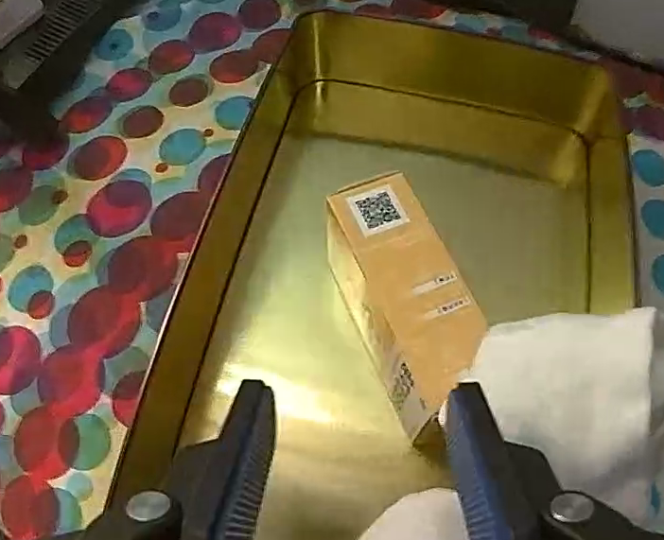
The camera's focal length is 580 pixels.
Guess how far the point at (x=444, y=151) is from the lens. Measure in cm. -> 27.4 centimeters.
What's the camera's distance to the point at (x=536, y=253) (cm)? -> 24.8 centimeters.
Distance of the point at (x=157, y=35) from camera < 66 centimeters? (Y/N) -> Y.
Distance of the point at (x=279, y=109) from the lens (cm)? -> 25.6 centimeters.
Between the point at (x=117, y=44) and the point at (x=33, y=279), which is nearer the lens? -> The point at (x=33, y=279).
